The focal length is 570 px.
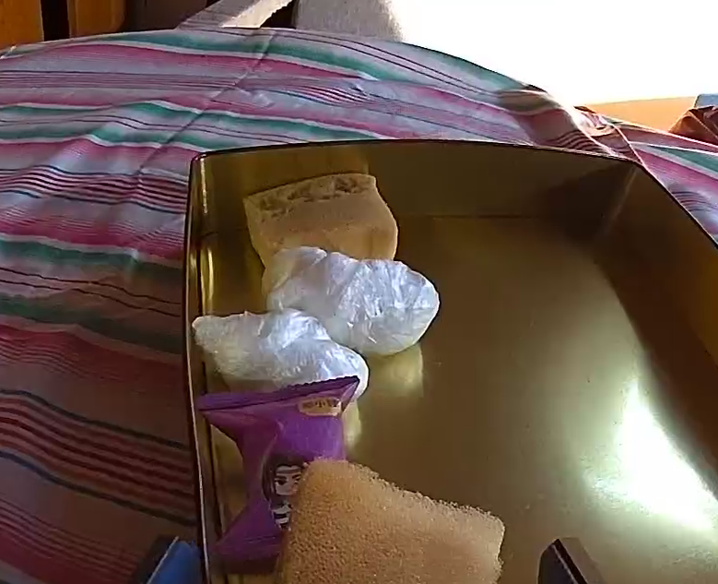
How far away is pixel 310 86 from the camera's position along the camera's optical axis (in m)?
0.468

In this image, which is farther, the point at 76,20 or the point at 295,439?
the point at 76,20

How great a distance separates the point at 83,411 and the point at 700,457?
287 mm

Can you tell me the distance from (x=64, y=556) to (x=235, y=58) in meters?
0.464

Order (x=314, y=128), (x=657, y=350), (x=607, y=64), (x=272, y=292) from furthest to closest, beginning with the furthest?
(x=607, y=64) > (x=314, y=128) > (x=657, y=350) > (x=272, y=292)

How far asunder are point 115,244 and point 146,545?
18.0cm

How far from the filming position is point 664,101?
0.924m

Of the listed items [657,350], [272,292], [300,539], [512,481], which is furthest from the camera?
[657,350]

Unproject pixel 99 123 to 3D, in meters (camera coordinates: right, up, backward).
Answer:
(-0.204, 0.142, -0.407)

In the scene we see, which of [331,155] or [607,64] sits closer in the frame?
[331,155]

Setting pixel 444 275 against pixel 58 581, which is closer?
pixel 58 581

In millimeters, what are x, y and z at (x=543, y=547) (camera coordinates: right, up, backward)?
(72, -96, -194)

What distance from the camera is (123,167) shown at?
360 millimetres

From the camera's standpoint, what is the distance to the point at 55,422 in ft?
0.685

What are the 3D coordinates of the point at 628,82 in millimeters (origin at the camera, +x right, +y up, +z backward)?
(491, 409, -925)

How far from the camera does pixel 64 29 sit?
0.958 m

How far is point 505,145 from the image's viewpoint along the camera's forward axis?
0.320 meters

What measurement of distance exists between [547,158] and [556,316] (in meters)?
0.103

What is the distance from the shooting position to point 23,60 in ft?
1.702

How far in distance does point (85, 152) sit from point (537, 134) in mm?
370

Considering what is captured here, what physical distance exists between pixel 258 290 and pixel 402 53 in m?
0.354

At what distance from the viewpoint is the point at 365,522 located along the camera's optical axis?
0.375 ft

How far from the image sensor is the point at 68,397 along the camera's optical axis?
22.0 cm
